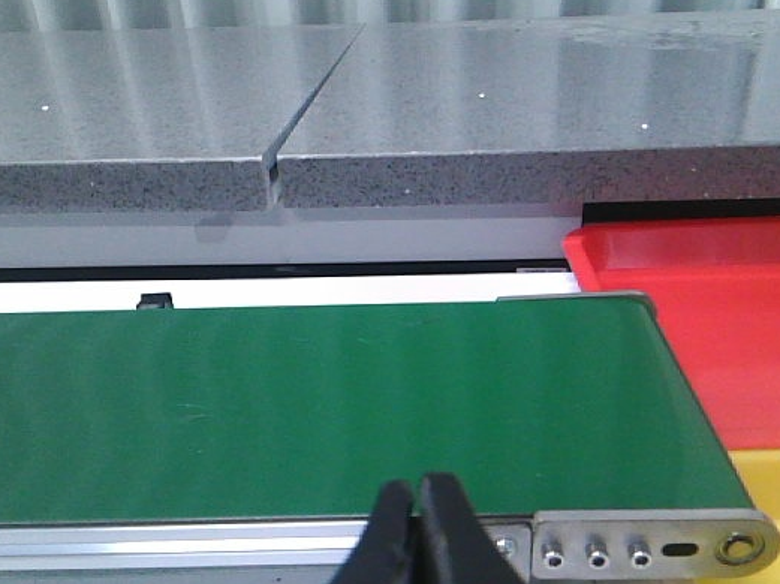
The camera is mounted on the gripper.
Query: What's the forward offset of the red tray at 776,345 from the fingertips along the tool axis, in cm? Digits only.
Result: 32.9
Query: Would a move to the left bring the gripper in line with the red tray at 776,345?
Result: No.
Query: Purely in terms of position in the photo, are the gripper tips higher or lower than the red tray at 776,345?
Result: Lower.
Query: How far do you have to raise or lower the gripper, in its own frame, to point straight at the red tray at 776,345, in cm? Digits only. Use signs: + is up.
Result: -9.5
